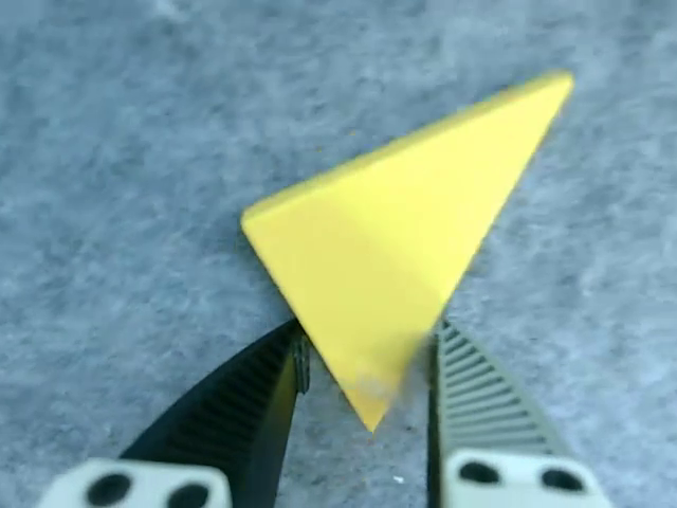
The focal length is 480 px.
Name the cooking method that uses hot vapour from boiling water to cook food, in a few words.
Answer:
steaming
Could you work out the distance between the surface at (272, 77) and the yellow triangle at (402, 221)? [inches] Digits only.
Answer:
1.6
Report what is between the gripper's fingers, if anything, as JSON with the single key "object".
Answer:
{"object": "yellow triangle"}
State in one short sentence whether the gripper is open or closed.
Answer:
The gripper is open, with a gap between its fingers.
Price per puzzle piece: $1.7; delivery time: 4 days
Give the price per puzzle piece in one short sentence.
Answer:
Each puzzle piece costs $1.7.
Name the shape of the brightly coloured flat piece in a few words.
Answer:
a triangle
